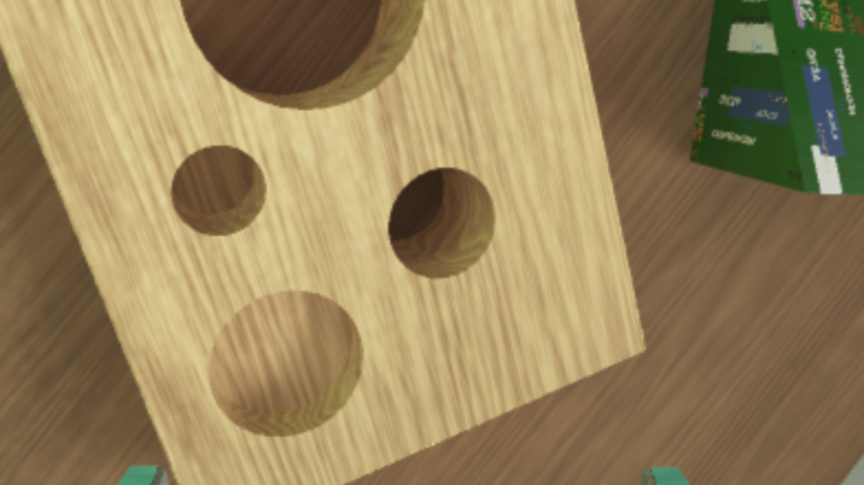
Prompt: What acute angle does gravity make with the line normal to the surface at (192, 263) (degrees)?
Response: 0°

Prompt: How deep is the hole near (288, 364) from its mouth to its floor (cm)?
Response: 1 cm

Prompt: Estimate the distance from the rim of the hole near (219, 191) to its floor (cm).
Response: 2 cm

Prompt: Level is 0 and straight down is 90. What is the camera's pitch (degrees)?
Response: 65°

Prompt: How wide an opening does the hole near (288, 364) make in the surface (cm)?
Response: 3 cm

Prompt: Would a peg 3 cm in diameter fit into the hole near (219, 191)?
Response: no

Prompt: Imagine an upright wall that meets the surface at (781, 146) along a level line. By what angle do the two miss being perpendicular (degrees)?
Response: 90°

